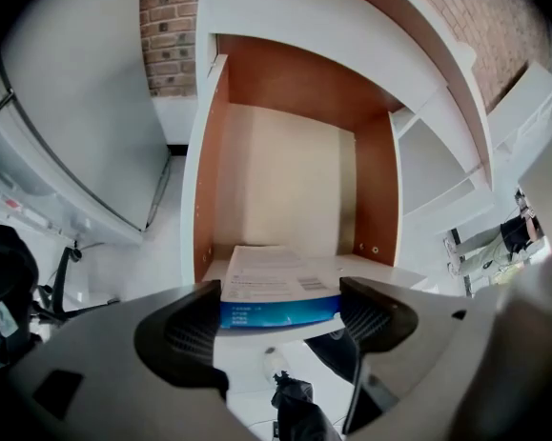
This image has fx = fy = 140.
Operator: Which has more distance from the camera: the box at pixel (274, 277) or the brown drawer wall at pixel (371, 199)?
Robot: The brown drawer wall is further.
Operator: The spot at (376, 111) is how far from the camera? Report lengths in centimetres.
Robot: Looks like 18.3 centimetres.
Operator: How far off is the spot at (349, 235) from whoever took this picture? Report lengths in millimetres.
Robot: 264 millimetres.
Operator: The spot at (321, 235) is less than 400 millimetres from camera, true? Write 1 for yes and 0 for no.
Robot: 1
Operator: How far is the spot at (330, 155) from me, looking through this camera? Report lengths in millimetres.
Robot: Depth: 248 millimetres.
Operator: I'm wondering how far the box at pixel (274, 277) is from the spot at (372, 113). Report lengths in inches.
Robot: Roughly 12.2 inches in a straight line.
